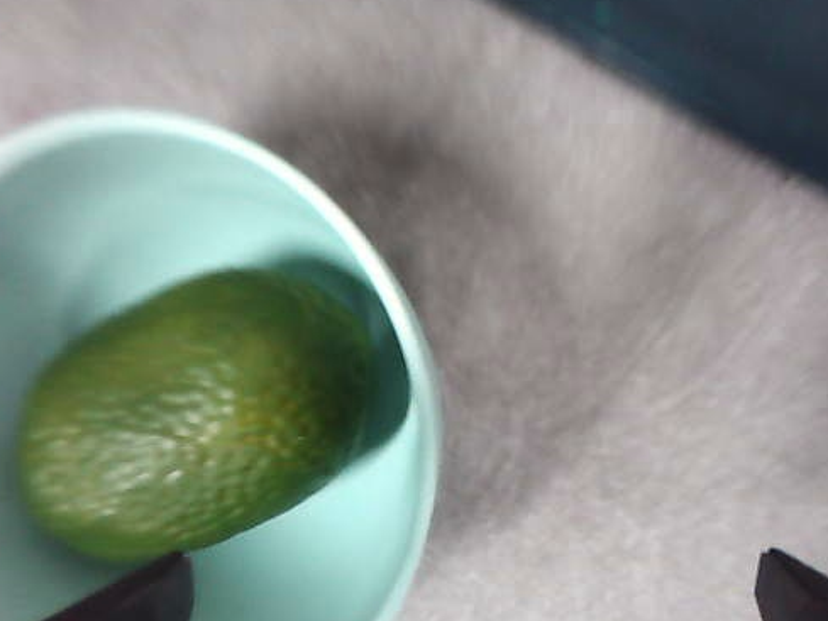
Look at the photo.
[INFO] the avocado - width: 0.050 meters
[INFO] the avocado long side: 0.073 meters
